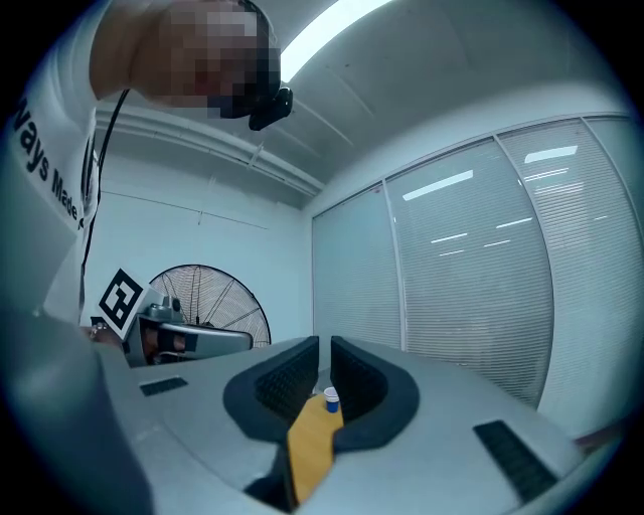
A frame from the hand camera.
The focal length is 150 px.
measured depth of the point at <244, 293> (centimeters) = 74
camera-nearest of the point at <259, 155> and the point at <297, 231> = point at <259, 155>
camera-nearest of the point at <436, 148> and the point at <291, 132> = point at <436, 148>
